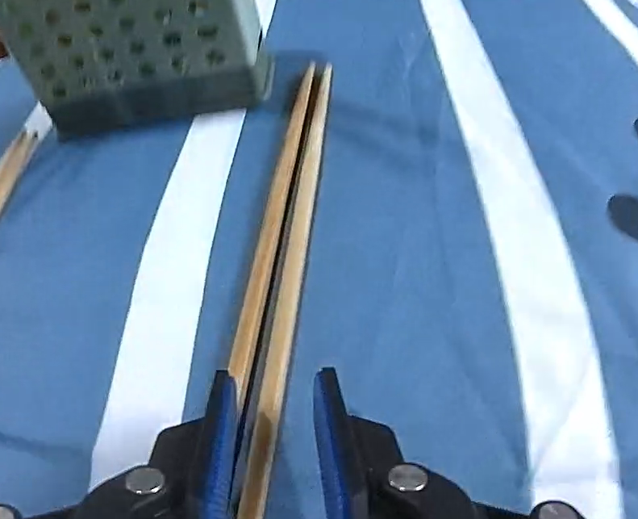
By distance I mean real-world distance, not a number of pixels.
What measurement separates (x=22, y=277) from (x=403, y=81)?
0.208m

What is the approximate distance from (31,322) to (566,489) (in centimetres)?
20.0

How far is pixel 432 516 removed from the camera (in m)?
0.070

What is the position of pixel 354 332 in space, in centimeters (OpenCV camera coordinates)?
(1.1, 2.3, 15.7)

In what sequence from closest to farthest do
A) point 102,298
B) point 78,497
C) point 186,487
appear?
point 186,487 < point 78,497 < point 102,298

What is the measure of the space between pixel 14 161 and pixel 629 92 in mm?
355

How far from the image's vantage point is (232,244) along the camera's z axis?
0.187m

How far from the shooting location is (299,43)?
0.282 m

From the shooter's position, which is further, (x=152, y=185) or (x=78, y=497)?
(x=152, y=185)

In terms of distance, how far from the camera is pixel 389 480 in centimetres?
7.9

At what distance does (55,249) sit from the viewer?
19.9 cm

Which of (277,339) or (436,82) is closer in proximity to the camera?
(277,339)

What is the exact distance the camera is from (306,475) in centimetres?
13.0

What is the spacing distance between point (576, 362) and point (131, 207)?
188mm

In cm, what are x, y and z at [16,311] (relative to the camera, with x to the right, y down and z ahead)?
(-12.6, 2.2, 18.0)

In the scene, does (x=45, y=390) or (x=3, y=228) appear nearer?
(x=45, y=390)

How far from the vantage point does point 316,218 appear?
0.190 m

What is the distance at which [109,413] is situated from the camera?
0.147 meters

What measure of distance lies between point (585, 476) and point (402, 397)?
0.062m

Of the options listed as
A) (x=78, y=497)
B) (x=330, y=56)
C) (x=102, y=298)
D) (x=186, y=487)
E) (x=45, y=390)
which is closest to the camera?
(x=186, y=487)

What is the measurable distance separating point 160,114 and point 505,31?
8.40 inches

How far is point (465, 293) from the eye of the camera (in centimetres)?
16.1

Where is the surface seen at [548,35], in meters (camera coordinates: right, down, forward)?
(0.147, -0.139, 0.266)
